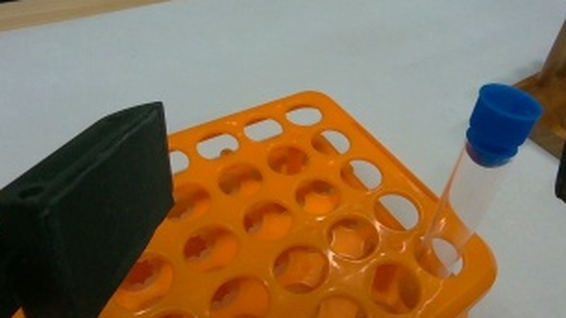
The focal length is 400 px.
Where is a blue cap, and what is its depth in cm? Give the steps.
Position in the image: (505, 111)
Opposite edges: (489, 165), (515, 88)
Span in pixels = √((515 − 489)² + (165 − 88)²) = 81 px
Physical span ≈ 2.3 cm
Depth = focal length × physical span ÷ span in pixels = 400 × 2.3 ÷ 81 = 11.4 cm
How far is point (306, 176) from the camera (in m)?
0.168
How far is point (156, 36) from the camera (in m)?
0.327
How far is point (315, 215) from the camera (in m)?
0.154
